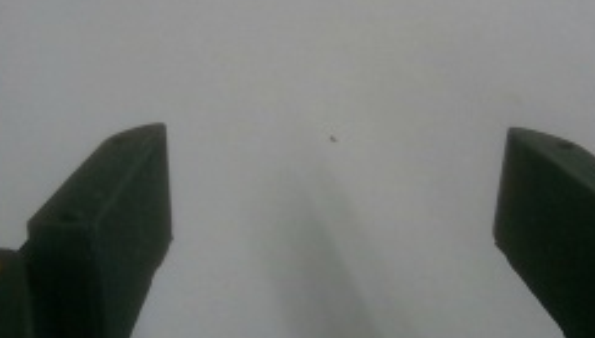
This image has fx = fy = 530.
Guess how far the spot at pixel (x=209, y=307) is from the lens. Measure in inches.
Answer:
Roughly 6.5 inches
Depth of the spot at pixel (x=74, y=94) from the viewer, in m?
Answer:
Roughly 0.198 meters
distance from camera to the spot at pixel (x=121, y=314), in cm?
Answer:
Roughly 8.1 centimeters
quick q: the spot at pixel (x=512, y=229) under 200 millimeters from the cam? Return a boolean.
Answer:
True
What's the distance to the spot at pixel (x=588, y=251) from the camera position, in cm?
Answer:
Roughly 7.9 centimeters
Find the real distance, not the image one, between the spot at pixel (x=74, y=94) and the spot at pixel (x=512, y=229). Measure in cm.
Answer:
Roughly 16.3 centimeters
